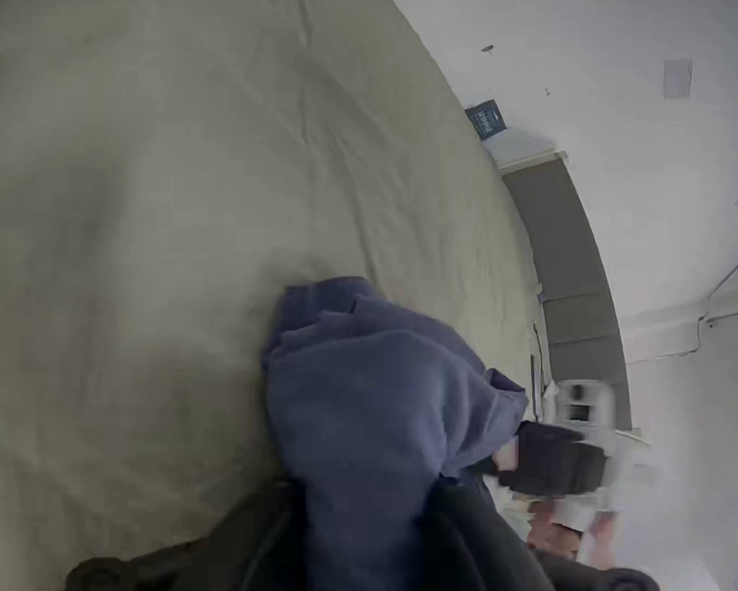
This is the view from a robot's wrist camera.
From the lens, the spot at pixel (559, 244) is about 104 cm away.
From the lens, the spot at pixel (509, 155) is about 127 cm away.
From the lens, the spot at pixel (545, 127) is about 109 cm away.
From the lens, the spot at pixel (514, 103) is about 100 cm away.
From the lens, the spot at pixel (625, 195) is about 139 cm away.
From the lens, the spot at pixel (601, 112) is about 94 cm away.
